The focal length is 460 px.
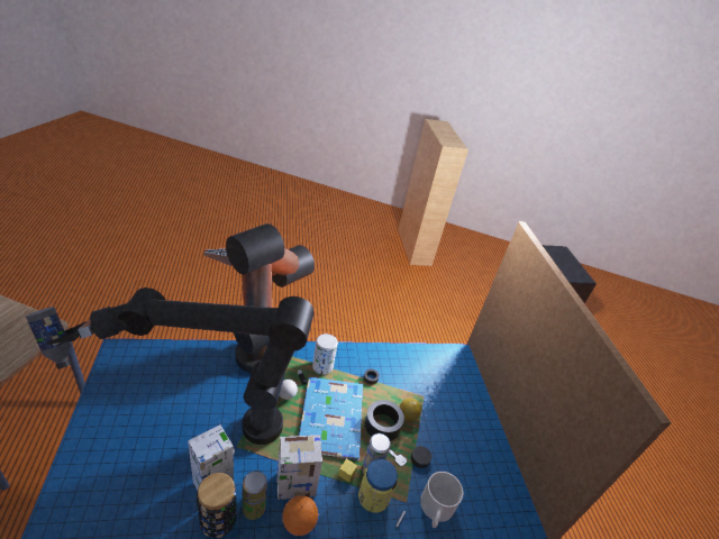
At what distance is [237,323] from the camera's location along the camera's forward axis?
105.0cm

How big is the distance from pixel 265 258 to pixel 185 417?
1.633 feet

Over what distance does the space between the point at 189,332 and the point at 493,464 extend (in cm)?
161.5

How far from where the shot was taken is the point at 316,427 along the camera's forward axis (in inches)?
51.27

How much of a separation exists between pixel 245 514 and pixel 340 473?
0.824 ft

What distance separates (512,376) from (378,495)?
1.763ft

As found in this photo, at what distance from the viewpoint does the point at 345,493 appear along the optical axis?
3.876ft

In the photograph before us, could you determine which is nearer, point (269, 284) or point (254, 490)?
point (254, 490)

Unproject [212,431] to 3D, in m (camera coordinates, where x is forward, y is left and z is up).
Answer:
(1.058, 0.334, -0.370)

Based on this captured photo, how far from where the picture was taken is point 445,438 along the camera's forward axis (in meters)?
1.35

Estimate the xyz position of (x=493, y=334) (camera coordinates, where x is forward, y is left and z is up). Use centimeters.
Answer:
(149.6, -43.3, -20.8)

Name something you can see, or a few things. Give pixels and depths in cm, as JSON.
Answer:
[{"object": "bottle", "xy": [47, 332], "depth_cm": 111.2}, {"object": "box", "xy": [210, 455], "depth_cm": 101.4}, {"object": "ball", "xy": [410, 409], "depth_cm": 134.1}]

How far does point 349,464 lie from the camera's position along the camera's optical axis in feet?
3.96

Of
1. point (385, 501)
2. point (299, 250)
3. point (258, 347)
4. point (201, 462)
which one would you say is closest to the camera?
point (201, 462)

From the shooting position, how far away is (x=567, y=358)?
44.24 inches

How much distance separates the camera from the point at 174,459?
3.878ft

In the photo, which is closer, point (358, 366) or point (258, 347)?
point (258, 347)

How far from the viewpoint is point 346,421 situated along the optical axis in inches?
52.42
